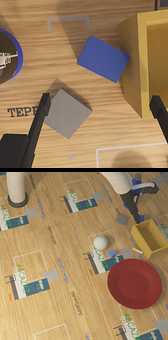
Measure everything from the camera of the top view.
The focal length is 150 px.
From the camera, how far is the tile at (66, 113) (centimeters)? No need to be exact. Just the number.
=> 18
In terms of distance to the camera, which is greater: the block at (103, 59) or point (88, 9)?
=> point (88, 9)
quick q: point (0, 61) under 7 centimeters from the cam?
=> no
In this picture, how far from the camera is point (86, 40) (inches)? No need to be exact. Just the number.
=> 7
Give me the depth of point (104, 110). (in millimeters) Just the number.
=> 191
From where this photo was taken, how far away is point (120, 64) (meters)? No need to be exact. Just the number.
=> 0.14
